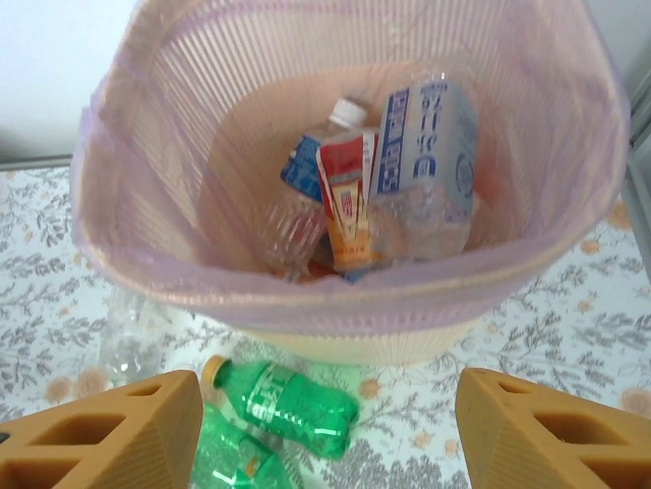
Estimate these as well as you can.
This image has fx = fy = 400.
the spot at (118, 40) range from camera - 48.2 cm
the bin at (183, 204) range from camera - 26.7 cm
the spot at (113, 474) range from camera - 5.8 cm
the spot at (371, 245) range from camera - 27.8 cm
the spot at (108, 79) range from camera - 21.8 cm
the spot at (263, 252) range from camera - 37.2 cm
